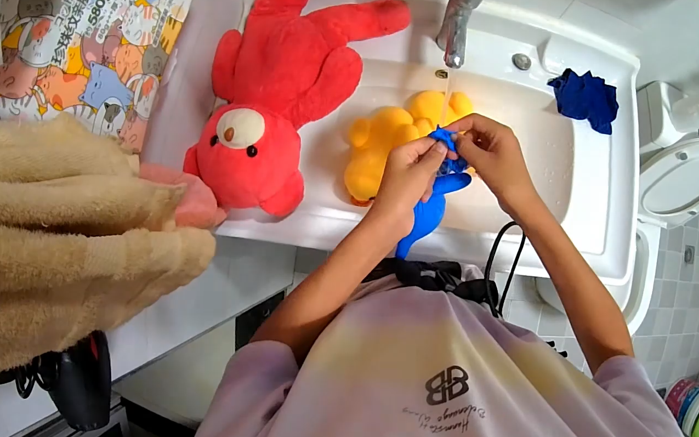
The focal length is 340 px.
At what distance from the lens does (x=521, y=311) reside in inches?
44.28

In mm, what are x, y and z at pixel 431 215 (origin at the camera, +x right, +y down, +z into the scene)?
(100, -4, 408)

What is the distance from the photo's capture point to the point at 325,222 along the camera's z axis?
0.54m

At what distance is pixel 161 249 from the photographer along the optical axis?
0.19 meters

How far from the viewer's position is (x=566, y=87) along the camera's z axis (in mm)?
501

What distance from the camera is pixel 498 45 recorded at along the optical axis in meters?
0.52

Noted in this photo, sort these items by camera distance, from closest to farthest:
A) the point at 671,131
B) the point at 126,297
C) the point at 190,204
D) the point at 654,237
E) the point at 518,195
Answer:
the point at 126,297
the point at 518,195
the point at 190,204
the point at 671,131
the point at 654,237

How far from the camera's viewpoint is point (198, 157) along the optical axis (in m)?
0.49

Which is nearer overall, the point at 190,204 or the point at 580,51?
the point at 190,204

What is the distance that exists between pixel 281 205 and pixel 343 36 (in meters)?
0.29

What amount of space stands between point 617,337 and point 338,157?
0.56 metres

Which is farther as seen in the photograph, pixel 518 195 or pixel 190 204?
pixel 190 204

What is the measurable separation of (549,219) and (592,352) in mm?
155

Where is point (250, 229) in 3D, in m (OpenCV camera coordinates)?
(-0.167, 0.017, 0.549)

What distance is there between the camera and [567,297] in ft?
0.92

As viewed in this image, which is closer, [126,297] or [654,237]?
[126,297]

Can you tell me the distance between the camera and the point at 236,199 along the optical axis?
0.50m

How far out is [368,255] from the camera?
0.32 meters

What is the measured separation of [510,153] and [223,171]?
0.39 m

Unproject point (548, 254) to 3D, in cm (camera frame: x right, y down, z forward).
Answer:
(19.4, 3.5, 28.9)

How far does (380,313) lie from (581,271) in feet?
0.68

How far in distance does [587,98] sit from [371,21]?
42.4 centimetres

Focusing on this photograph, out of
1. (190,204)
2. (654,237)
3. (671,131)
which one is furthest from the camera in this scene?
(654,237)
